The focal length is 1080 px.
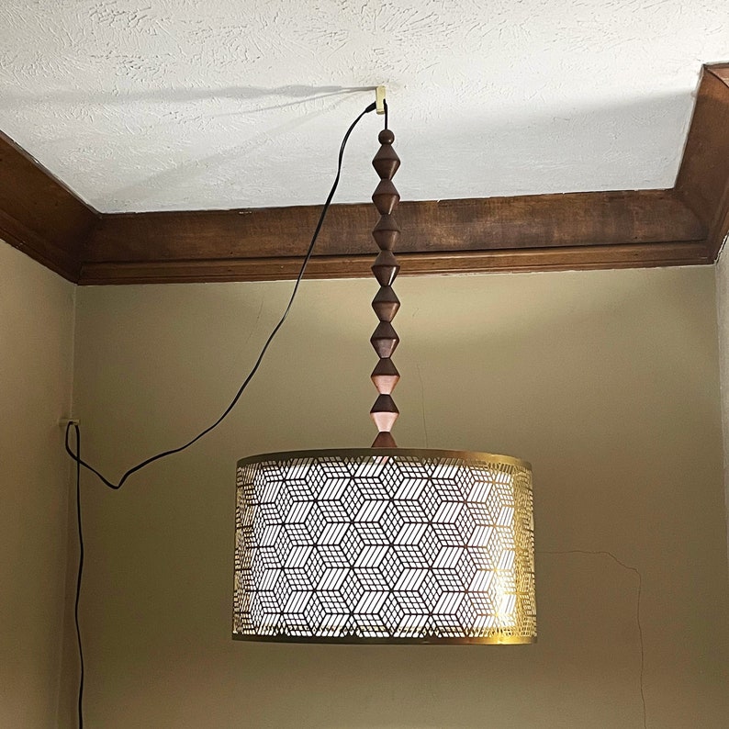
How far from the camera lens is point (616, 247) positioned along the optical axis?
2303 mm

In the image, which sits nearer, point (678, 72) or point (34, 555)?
point (678, 72)

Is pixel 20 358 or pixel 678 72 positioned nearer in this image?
pixel 678 72

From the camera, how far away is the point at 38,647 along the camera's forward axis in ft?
7.43

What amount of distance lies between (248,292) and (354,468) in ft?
3.49

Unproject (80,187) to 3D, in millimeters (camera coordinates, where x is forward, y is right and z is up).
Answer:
(2227, -585, 364)

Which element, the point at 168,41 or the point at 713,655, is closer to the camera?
the point at 168,41

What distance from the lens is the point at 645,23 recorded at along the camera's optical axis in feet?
5.07

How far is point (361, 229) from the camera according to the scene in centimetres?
237

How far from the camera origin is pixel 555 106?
1.84 m

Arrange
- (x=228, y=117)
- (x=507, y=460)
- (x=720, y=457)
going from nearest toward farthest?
(x=507, y=460) < (x=228, y=117) < (x=720, y=457)

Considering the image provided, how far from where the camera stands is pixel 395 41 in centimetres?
160

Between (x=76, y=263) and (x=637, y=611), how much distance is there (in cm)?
144

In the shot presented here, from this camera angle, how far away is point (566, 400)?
7.53ft

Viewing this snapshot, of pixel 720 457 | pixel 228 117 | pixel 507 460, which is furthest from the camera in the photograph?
pixel 720 457

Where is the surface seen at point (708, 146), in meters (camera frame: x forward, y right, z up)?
(1.94, 0.62, 0.39)

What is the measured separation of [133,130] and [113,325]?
669 millimetres

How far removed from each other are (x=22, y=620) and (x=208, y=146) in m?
1.03

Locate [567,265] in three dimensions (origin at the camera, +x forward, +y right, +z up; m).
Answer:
(2.34, 0.44, 0.21)

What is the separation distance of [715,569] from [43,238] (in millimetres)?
1551

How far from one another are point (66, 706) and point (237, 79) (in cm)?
140

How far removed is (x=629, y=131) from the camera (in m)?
1.94

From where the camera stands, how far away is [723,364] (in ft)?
7.20
